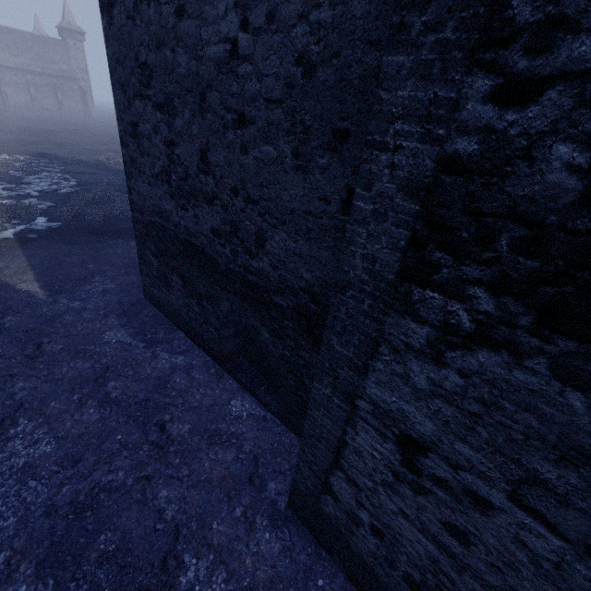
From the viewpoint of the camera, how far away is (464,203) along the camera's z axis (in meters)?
1.51

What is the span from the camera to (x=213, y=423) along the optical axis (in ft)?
15.9

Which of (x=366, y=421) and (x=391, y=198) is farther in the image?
(x=366, y=421)

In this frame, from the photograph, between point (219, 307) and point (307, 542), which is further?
point (219, 307)

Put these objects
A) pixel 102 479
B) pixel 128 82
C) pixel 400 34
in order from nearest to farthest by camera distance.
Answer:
pixel 400 34, pixel 102 479, pixel 128 82

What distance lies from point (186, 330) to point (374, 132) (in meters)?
5.79

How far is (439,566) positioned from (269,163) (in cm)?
401

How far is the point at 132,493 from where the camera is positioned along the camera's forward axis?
3838 millimetres

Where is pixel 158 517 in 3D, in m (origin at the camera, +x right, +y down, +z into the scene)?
(-1.69, 2.74, 3.65)

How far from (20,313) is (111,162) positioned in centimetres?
2150

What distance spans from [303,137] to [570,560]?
358cm

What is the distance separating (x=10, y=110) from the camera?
53.9 metres

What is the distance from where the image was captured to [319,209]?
3.05 metres

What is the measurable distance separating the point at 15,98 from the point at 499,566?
8911 centimetres

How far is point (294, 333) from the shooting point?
13.1 feet

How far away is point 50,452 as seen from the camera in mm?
4148

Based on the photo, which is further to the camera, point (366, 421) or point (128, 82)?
point (128, 82)

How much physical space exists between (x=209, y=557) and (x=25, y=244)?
426 inches

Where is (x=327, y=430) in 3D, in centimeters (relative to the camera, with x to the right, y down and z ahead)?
(31, 130, 285)

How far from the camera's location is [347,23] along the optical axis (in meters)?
2.29

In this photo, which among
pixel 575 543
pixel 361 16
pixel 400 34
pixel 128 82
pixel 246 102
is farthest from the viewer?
pixel 128 82

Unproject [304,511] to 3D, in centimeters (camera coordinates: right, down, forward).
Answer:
(11, 266, 364)

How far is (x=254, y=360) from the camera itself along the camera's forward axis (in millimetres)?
5703
